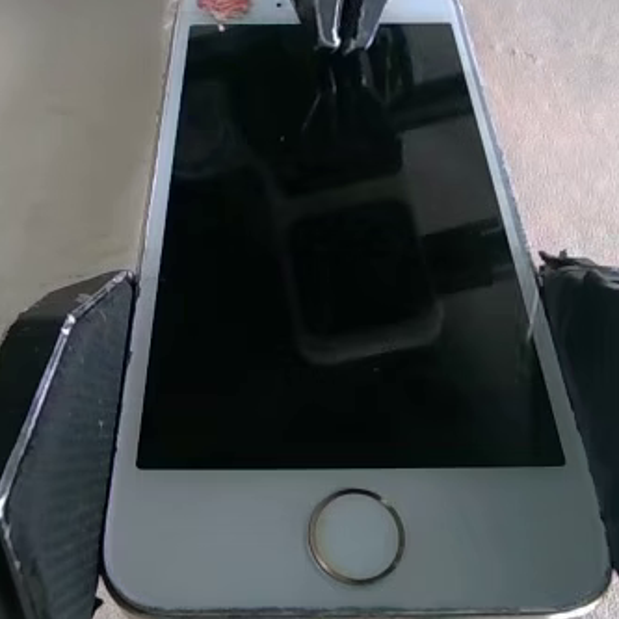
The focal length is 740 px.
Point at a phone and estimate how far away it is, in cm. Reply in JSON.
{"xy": [348, 448], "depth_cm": 8.3}
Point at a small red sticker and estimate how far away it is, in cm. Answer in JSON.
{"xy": [225, 6], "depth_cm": 14.0}
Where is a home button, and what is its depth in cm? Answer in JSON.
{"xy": [357, 530], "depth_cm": 7.8}
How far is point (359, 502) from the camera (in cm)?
7.9
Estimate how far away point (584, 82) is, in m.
0.16
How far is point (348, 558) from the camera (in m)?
0.08
